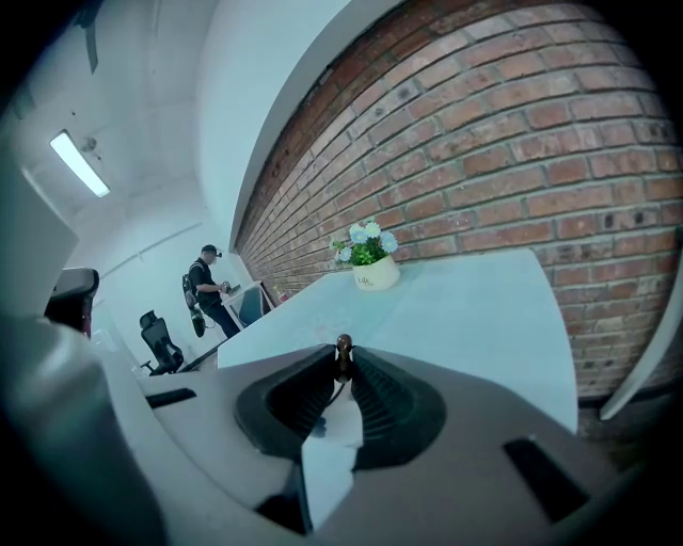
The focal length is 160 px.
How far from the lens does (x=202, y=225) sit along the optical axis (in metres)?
2.27

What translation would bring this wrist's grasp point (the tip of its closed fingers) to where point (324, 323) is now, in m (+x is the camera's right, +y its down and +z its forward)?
(-0.038, 0.083, 0.289)

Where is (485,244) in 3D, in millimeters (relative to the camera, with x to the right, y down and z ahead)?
(346, -62, 316)

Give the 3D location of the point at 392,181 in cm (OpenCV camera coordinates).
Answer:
(13.7, -24.5, 40.6)

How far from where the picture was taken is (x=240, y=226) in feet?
5.14

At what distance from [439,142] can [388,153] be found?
0.13m

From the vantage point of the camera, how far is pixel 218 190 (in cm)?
123.5

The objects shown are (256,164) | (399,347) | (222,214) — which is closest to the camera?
(399,347)

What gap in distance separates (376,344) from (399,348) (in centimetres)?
4.4

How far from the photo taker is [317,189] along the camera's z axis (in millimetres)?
608

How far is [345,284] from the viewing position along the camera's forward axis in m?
0.59

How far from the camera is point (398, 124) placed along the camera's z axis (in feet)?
1.02

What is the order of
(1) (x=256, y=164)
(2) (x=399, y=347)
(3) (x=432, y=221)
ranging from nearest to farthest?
(2) (x=399, y=347) → (3) (x=432, y=221) → (1) (x=256, y=164)

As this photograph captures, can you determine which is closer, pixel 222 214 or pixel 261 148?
pixel 261 148

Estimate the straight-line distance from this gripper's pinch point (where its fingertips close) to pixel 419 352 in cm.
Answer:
17.6

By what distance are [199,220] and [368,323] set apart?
337.2 cm

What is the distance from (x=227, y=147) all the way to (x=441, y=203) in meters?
1.14

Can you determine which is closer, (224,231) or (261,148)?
(261,148)

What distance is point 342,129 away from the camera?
412 millimetres

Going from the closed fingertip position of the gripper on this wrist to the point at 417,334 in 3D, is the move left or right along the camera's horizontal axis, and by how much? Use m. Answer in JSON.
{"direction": "right", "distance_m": 0.131}

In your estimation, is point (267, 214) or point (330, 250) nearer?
point (330, 250)

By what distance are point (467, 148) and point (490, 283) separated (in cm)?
28.9

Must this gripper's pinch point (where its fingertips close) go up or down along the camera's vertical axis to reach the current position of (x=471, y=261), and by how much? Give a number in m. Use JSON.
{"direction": "up", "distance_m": 0.073}

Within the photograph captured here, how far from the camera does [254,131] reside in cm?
47.6

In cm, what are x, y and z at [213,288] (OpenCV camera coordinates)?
(-162.6, 23.4, 171.6)

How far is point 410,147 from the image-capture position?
0.33m

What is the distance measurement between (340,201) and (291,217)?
0.38m
